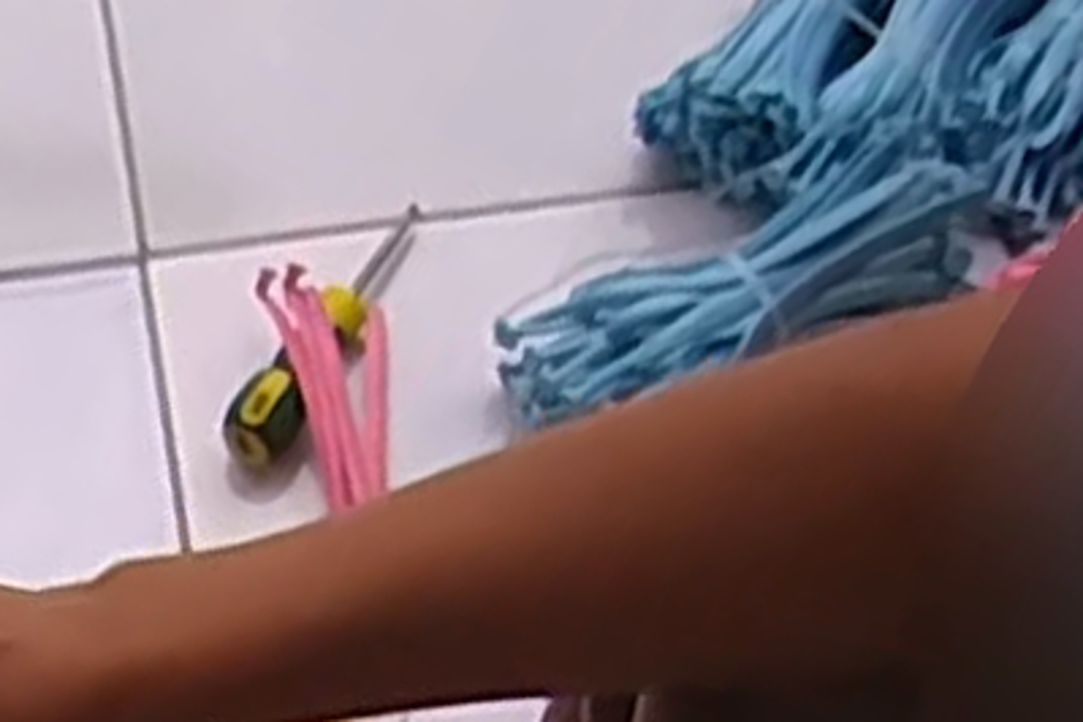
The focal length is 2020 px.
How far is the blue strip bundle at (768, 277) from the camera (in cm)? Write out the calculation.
Endpoints: (499, 363), (982, 207)
Actual span ≈ 22.0 cm
Span in pixels = √((982 - 499)² + (363 - 207)²) = 508 px
Depth = focal length · actual span / span in pixels = 2020 · 22.0 / 508 = 87.5 cm
